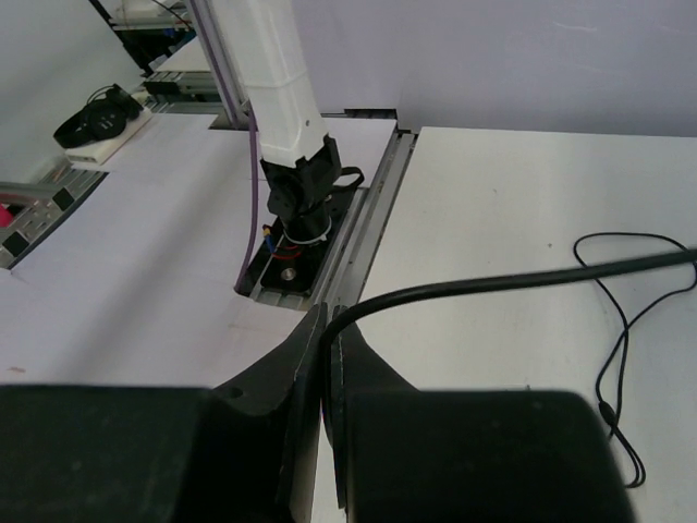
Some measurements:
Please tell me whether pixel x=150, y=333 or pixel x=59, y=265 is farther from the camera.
Pixel x=59, y=265

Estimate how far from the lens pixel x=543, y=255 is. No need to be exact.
Approximately 51 cm

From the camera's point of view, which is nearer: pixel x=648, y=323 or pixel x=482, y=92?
Pixel x=648, y=323

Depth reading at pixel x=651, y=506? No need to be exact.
Approximately 33 cm

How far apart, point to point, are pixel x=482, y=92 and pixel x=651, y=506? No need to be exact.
Approximately 59 cm

